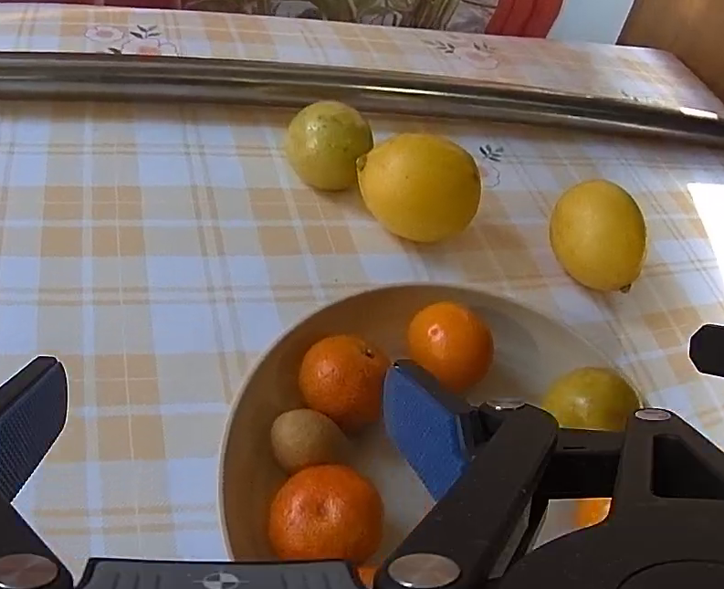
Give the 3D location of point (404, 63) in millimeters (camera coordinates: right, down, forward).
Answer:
(36, -173, 499)

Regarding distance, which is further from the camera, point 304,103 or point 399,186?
point 304,103

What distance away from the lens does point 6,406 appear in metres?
0.101

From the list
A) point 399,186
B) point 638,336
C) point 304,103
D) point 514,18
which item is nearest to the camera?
point 399,186

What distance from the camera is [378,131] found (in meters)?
0.424

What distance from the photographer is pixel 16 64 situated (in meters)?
0.334

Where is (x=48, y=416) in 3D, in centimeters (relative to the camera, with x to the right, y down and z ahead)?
(-5.7, 2.4, 11.7)

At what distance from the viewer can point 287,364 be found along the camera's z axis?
0.258 metres

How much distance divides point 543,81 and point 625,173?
12.0 cm

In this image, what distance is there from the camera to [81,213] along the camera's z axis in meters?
0.309

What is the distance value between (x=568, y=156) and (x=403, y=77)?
13.6 centimetres

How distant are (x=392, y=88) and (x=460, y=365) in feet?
0.708

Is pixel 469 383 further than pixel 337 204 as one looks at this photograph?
No

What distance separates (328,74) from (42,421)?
0.333 m

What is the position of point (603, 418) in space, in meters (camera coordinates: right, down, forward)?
(0.097, 0.050, 0.257)

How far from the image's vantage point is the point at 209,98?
0.382 meters

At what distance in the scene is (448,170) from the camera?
33.1 centimetres

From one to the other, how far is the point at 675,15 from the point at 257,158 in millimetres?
599

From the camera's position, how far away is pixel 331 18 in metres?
0.817

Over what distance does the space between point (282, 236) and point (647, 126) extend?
335 mm

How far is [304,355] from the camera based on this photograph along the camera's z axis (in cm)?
26.5

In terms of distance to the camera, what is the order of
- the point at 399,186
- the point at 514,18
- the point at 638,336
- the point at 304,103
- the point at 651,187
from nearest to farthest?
the point at 399,186 < the point at 638,336 < the point at 304,103 < the point at 651,187 < the point at 514,18
